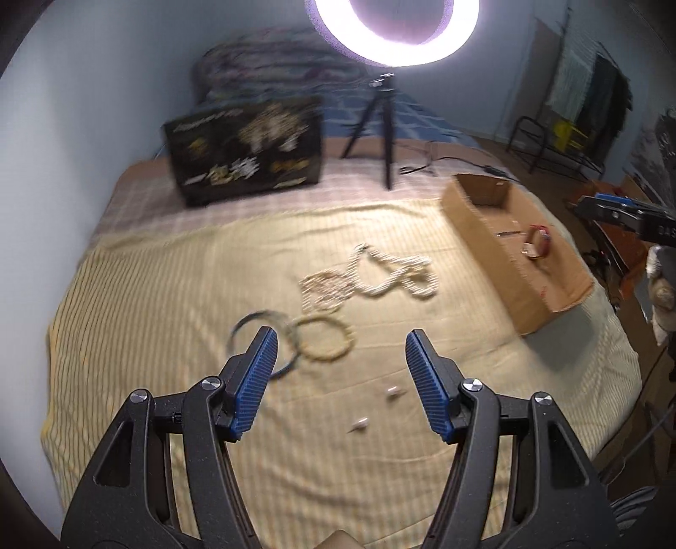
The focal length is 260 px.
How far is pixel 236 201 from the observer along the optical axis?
379mm

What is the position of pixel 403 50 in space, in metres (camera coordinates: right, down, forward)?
(0.101, -0.335, 0.292)

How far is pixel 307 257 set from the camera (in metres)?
0.318

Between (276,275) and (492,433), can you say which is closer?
(492,433)

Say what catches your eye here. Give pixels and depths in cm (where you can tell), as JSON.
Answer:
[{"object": "dark bangle", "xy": [287, 368]}, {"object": "bed", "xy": [148, 295], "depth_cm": 25.1}]

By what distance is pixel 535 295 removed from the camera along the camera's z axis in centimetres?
23.0

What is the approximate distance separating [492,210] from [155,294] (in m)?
0.553

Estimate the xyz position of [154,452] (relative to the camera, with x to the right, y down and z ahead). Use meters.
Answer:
(-0.054, 0.054, 0.046)

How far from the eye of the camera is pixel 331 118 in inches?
28.10

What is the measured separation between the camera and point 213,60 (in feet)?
2.297

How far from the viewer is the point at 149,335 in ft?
0.730

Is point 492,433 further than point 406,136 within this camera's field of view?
No

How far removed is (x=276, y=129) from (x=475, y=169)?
48.4 cm

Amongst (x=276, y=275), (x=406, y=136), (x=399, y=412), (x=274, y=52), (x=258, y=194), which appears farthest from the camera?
(x=274, y=52)

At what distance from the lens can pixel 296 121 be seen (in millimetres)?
339

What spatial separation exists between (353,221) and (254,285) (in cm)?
16.5

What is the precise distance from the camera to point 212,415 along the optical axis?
0.061 meters

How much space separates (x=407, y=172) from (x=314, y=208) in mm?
226
